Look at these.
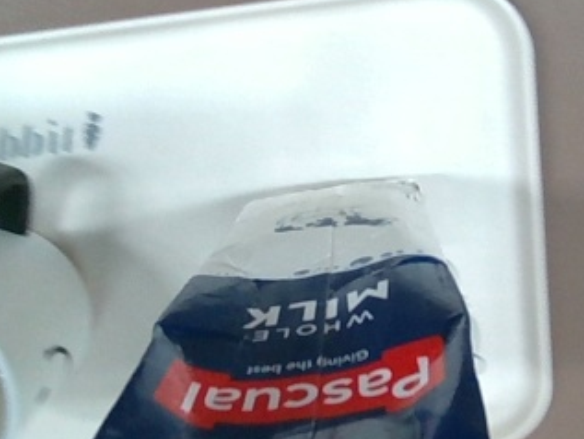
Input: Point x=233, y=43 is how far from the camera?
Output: roughly 31 cm
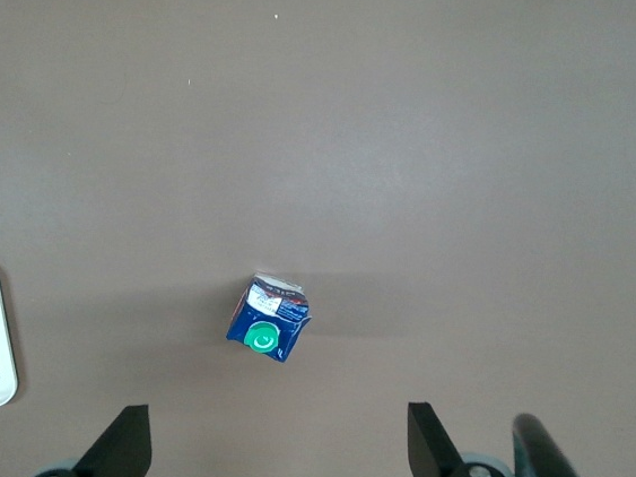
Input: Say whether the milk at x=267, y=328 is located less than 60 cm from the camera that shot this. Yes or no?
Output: yes
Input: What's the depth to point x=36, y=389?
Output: roughly 64 cm
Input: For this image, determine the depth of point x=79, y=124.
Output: roughly 63 cm
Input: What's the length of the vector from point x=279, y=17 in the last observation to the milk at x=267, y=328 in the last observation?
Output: roughly 45 cm
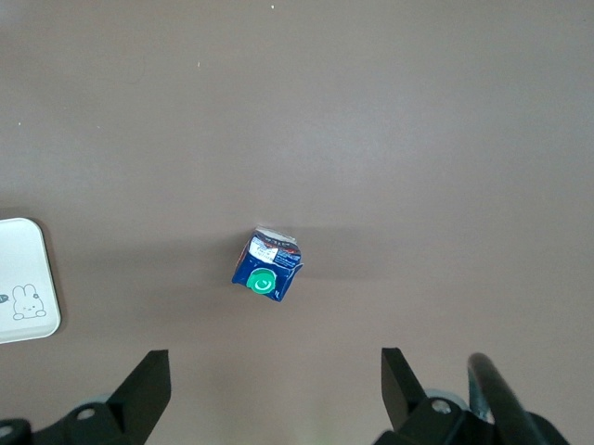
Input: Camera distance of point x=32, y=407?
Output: roughly 68 cm
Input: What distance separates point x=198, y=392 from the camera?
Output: roughly 68 cm
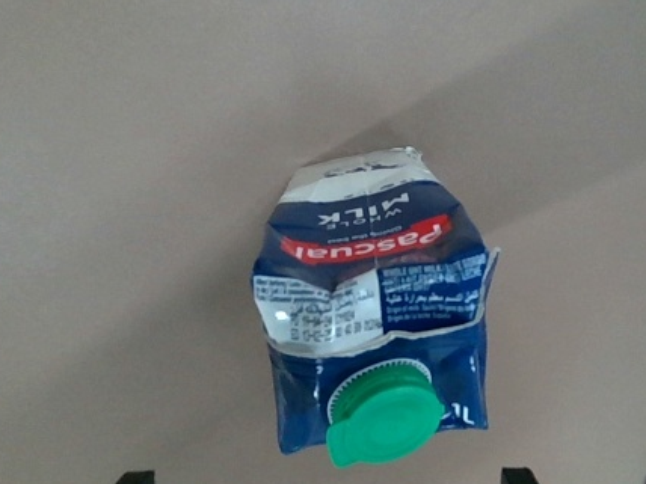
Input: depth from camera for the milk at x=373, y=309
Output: roughly 16 cm
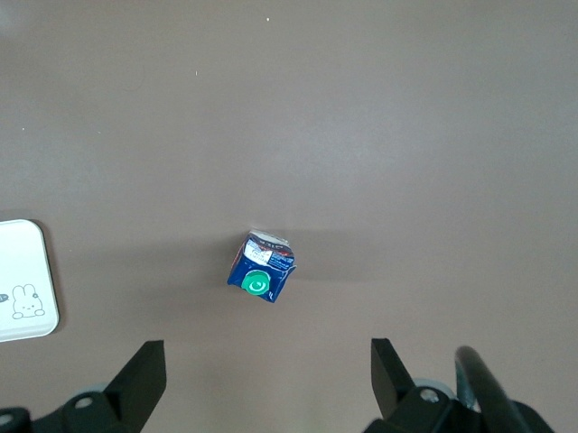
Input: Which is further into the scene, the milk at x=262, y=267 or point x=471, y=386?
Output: the milk at x=262, y=267
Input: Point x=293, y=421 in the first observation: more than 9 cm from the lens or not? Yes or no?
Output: yes
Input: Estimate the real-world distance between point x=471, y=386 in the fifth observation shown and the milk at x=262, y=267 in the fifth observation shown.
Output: roughly 35 cm
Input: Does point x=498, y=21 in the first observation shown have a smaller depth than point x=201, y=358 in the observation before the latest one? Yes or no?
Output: yes
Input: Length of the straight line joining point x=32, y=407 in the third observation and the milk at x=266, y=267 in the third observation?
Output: roughly 60 cm
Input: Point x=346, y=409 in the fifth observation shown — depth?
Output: roughly 68 cm
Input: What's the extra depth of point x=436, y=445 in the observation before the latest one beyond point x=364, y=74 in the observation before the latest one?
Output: roughly 9 cm
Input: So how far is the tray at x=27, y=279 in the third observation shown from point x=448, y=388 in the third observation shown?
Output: roughly 81 cm
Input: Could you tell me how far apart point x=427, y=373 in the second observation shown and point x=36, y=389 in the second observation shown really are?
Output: roughly 60 cm
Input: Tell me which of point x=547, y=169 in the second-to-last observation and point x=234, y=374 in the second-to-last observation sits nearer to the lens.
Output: point x=547, y=169 in the second-to-last observation
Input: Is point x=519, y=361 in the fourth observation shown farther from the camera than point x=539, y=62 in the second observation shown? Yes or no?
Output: no
